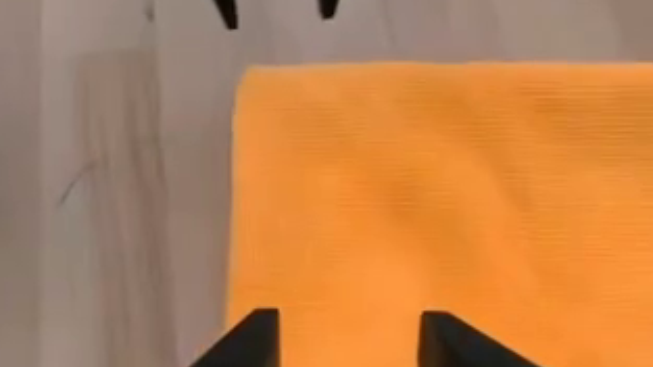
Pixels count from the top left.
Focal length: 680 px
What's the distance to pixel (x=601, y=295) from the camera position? Approximately 21.3 cm.
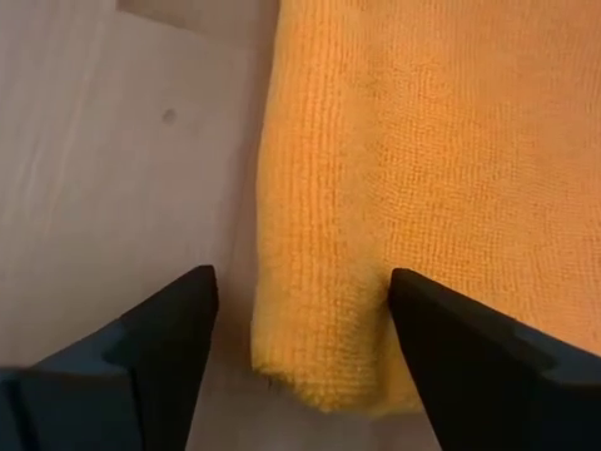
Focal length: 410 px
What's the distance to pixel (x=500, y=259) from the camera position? Approximately 13.0 cm.
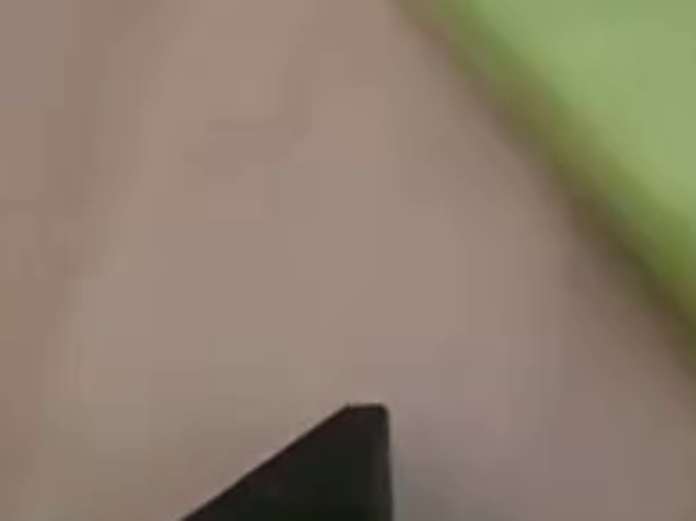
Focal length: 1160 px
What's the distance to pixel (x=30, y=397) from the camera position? Approximately 11.0 cm.
